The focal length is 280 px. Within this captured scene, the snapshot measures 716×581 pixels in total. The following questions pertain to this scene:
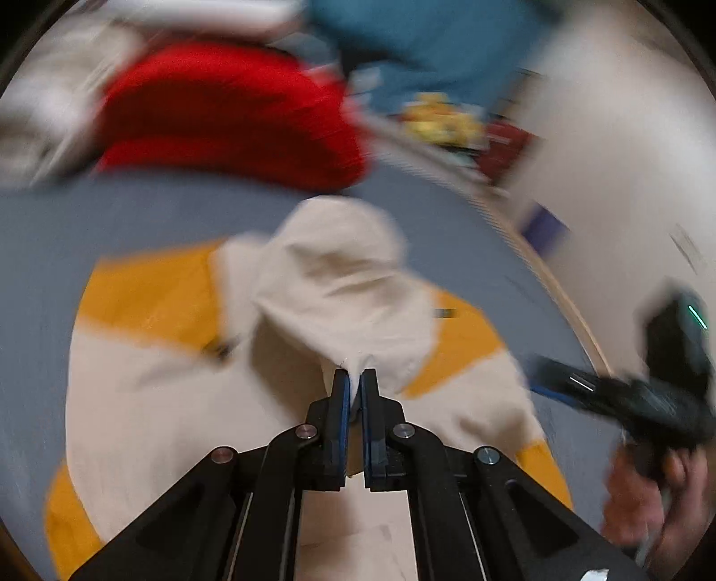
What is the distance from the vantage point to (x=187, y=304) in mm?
228

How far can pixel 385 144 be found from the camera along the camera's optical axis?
0.943m

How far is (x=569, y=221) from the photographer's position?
1040 mm

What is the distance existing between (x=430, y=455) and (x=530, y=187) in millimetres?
1565

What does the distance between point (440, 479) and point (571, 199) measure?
155.2 cm

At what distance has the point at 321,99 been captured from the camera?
14.24 inches

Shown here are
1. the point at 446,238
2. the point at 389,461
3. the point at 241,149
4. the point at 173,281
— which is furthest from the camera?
the point at 446,238

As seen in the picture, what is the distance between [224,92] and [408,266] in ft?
1.453

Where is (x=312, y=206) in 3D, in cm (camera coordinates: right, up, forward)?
(-3.7, 8.0, 21.7)

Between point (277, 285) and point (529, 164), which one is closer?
point (277, 285)

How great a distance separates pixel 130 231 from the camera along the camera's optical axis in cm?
27.1

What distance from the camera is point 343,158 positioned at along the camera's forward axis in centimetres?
46.5

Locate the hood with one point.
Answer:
(340, 286)

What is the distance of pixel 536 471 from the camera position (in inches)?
10.08

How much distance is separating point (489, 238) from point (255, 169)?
2.629 ft

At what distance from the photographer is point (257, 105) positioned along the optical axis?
334mm

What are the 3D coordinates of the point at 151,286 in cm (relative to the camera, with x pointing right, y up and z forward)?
(-20.9, 1.7, 22.2)

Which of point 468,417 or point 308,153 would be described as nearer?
point 468,417
